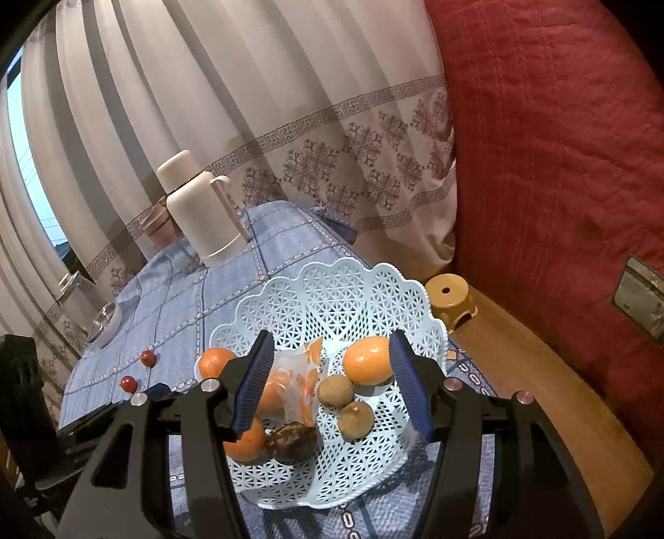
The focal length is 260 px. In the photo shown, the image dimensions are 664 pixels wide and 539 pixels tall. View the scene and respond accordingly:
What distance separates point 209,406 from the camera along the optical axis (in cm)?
6.6

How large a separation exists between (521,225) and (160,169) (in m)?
1.027

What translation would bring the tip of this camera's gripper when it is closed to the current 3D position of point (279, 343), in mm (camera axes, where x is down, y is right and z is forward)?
(39, -54, 128)

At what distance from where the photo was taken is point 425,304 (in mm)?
170

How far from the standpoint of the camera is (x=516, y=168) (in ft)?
1.995

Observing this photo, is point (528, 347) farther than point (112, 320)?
Yes

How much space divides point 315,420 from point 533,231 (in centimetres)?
85.6

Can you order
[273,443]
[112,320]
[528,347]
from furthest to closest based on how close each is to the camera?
1. [528,347]
2. [112,320]
3. [273,443]

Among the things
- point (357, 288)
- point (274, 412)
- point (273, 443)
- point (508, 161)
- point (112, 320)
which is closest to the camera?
point (273, 443)

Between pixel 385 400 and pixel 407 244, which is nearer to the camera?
pixel 385 400

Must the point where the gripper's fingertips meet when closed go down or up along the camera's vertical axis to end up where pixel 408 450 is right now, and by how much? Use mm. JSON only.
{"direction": "down", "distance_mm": 53}

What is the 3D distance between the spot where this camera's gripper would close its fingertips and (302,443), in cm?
8.6

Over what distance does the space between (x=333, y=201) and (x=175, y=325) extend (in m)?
0.594

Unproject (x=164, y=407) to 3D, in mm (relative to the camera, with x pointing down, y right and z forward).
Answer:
(48, -58, 67)

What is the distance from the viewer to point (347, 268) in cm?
24.1

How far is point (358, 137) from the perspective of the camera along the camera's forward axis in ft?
2.223

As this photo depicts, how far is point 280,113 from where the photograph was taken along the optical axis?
58.8 centimetres

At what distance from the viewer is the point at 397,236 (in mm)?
888

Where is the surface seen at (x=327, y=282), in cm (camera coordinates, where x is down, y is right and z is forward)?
(1.1, -0.2, 25.5)

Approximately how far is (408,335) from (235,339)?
16.7 centimetres

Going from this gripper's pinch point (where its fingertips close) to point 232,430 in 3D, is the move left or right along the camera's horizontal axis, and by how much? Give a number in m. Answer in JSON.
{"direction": "left", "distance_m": 0.030}

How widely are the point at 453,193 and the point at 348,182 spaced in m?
0.453

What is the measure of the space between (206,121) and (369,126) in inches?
18.57

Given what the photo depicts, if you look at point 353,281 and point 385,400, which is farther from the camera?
point 353,281

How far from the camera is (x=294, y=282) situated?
0.862 feet

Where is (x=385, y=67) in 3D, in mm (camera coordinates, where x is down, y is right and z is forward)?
(-655, 182, 611)

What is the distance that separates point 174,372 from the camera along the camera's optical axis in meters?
0.292
